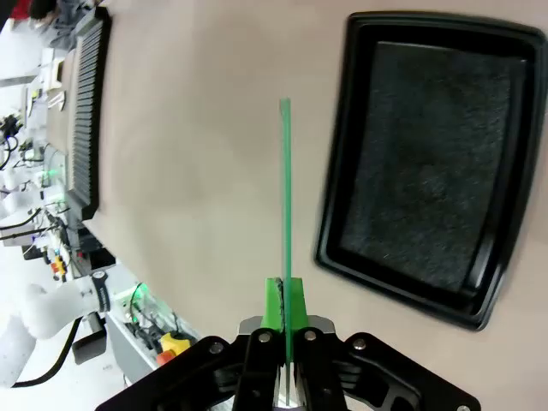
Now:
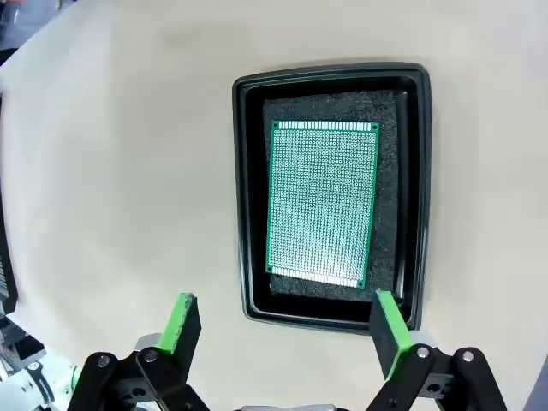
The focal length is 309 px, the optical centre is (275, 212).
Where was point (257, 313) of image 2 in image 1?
[326, 264]
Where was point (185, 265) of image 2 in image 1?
[266, 198]
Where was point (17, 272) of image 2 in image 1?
[103, 183]
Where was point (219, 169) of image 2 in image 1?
[319, 105]
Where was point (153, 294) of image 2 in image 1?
[228, 223]
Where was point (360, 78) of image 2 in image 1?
[476, 32]
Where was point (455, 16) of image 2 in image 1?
out of view
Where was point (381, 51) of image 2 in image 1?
[501, 13]
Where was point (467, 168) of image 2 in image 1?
out of view
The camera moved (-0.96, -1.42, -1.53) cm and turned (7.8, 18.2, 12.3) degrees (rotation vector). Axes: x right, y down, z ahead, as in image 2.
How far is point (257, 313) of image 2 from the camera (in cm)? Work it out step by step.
Same point in image 1: (326, 264)
Lens distortion: small
Corrected for the turn = (326, 264) rotated by (-7.8, -18.2, -12.3) degrees = (243, 306)
Shift in x = 243 - 257 = -14 px
Pixels from centre = 243 - 275 = -32 px
Depth = (focal length * move right - pixels from centre * move ahead) / shift = (309 * (-0.96) - (-32) * (-1.53)) / (-14) = (-296.64 - 48.96) / (-14) = -345.6 / (-14) = 24.7 cm
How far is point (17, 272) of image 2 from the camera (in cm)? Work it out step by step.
Same point in image 1: (103, 183)
Lens distortion: too large to triangulate
Depth ~ 46.1 cm
